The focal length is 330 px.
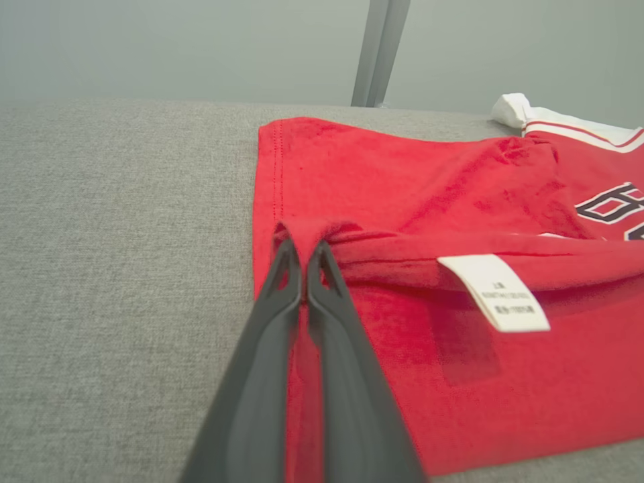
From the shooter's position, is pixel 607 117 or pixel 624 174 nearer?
pixel 624 174

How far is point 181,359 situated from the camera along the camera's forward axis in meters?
0.128

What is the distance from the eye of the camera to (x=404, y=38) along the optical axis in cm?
57.7

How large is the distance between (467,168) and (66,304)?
0.810 feet

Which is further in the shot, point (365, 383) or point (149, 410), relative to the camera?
point (149, 410)

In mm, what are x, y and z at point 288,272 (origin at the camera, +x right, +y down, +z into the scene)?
(-9, 9, 91)

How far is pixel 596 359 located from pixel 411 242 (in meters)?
0.107

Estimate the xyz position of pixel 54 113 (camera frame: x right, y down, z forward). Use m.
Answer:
(-0.233, -0.112, 0.256)

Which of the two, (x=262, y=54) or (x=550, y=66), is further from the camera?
(x=550, y=66)

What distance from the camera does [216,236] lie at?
17.4 cm

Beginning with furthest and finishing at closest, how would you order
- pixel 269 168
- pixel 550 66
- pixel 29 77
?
1. pixel 550 66
2. pixel 29 77
3. pixel 269 168

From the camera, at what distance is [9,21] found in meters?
0.439

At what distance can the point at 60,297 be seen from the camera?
0.451 feet

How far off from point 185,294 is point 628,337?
0.703 ft

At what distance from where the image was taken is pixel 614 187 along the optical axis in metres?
0.238

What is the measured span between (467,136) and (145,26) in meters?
0.521

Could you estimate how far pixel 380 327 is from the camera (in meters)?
0.147

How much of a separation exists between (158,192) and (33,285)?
0.082 m

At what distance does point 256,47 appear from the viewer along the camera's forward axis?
53.6 centimetres

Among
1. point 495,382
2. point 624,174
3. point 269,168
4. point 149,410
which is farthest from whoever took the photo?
point 624,174

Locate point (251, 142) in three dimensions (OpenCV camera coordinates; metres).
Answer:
(-0.054, -0.077, 0.246)

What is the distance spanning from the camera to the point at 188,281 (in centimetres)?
15.3

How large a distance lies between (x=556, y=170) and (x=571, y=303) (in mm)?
110
